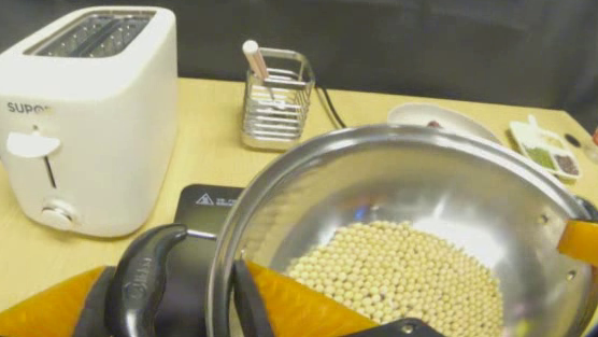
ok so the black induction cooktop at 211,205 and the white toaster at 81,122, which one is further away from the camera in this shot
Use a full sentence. As for the black induction cooktop at 211,205 and the white toaster at 81,122, the farther away is the black induction cooktop.
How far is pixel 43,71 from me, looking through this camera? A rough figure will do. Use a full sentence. The distance between the lens and pixel 43,71 is 0.18 m.
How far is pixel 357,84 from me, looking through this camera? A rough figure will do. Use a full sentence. Measured from the camera, pixel 357,84 is 0.68 m away.
